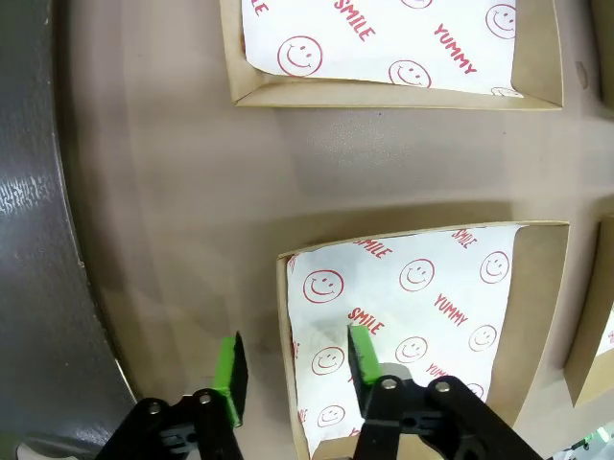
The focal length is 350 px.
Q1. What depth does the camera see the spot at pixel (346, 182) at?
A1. 14.7cm.

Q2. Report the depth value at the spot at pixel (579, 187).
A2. 15.6cm.

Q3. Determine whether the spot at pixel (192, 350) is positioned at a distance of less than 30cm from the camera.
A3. Yes.

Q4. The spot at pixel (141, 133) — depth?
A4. 13.4cm.

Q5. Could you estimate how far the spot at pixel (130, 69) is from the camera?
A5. 12.5cm.

